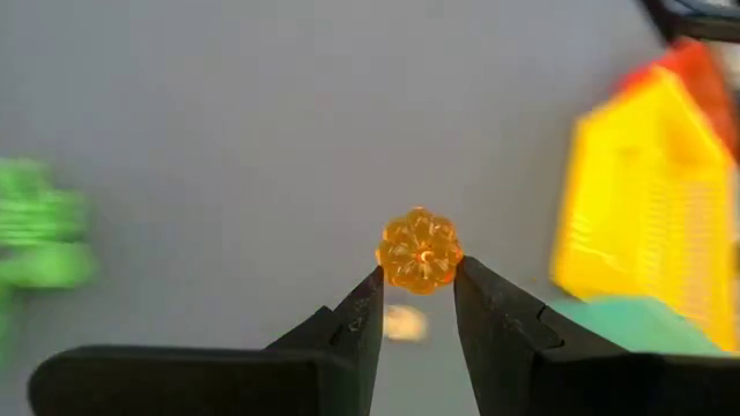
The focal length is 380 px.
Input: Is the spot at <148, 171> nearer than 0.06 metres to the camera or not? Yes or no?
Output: No
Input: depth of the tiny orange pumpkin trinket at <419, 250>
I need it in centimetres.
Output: About 9.9 centimetres
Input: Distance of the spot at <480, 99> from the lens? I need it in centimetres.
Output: About 21.3 centimetres
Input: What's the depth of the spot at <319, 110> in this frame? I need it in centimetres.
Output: About 15.5 centimetres
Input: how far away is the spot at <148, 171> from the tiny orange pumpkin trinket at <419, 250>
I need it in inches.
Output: About 3.5 inches
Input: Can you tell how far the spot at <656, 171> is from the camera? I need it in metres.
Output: About 0.292 metres
